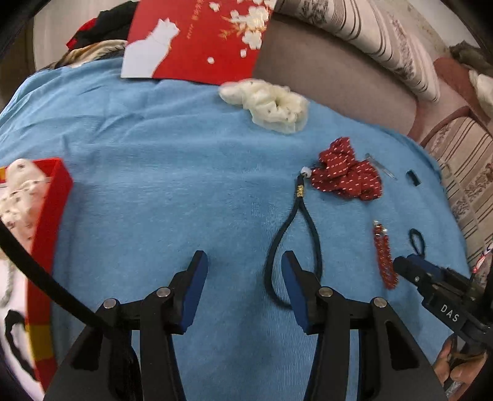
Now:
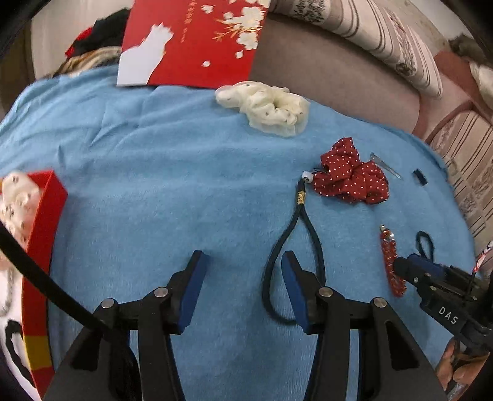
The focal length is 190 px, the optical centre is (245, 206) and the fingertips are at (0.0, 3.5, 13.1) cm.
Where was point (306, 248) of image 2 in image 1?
[305, 239]
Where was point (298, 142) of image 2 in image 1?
[297, 139]
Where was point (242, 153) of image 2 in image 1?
[245, 147]
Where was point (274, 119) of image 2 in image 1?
[276, 117]
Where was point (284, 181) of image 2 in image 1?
[284, 175]
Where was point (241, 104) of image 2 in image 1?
[244, 101]
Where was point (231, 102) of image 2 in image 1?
[235, 99]
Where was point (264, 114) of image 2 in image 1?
[267, 112]
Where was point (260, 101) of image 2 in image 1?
[263, 99]
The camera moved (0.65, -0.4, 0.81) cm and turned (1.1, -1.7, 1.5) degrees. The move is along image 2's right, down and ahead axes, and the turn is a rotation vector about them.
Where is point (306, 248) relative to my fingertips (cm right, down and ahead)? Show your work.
Match in image 1: (305, 239)
Lens distortion: small
Corrected for the turn = (305, 239) rotated by (-1.1, 1.7, -1.5) degrees = (312, 241)
Parallax in y = 241 − 248 = -7 px, too small to triangulate
Depth by eye ≈ 14.2 cm
Right of the camera ≈ 4.9 cm
Down from the camera ≈ 3.3 cm
Offset = (right, down, depth) − fingertips = (4.9, 3.3, 14.2) − (0.0, 3.5, 13.1) = (4.9, -0.2, 1.1) cm
Between the fingers? maybe
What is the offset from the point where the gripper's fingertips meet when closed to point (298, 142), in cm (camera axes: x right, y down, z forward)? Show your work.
Match in image 1: (297, 139)
Lens distortion: small
Corrected for the turn = (297, 139) rotated by (-1.1, 1.7, -1.5) degrees = (301, 141)
Parallax in x = 301 − 298 = 3 px, too small to triangulate
Depth by eye ≈ 21.8 cm
Right of the camera ≈ 6.5 cm
Down from the camera ≈ -7.9 cm
Offset = (right, down, depth) − fingertips = (6.5, -7.9, 21.8) − (0.0, 3.5, 13.1) = (6.5, -11.4, 8.7) cm
Between the fingers? no
